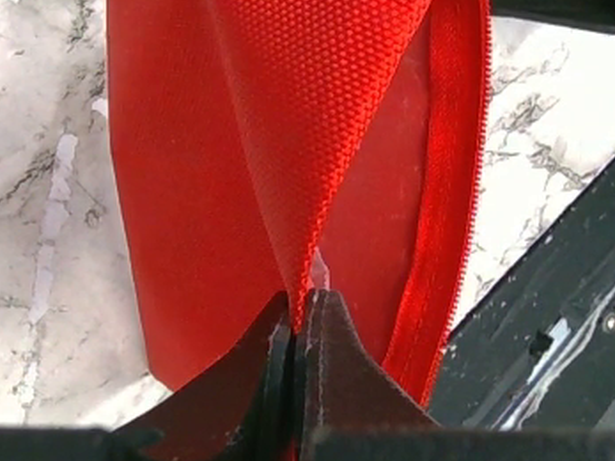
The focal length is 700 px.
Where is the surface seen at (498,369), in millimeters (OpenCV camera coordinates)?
(100, 73, 361)

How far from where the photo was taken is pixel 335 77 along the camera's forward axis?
10.2 cm

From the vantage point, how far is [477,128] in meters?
0.147

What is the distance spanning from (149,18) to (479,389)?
11.04 inches

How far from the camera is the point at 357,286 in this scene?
159 millimetres

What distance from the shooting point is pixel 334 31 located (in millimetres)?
101

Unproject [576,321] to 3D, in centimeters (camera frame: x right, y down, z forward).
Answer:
(15.5, 5.2, 39.2)

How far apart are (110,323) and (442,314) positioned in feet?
0.444

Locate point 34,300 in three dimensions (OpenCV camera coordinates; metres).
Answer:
(-0.090, 0.023, 0.232)

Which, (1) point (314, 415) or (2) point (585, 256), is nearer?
(1) point (314, 415)

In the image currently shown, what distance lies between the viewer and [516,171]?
1.168 feet

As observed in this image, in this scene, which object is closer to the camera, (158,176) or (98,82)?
(158,176)

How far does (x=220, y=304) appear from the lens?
0.152 meters

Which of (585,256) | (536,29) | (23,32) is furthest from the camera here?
(585,256)

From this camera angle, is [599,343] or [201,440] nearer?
[201,440]

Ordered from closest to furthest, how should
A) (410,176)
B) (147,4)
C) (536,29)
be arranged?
(147,4), (410,176), (536,29)

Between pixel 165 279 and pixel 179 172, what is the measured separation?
3.5 cm

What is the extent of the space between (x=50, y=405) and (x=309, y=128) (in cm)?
17.5

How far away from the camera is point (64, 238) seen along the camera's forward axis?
236 mm

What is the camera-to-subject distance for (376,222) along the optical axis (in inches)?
6.11

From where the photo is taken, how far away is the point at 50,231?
0.765 feet

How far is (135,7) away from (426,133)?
0.213 ft

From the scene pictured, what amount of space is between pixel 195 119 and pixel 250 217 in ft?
0.068
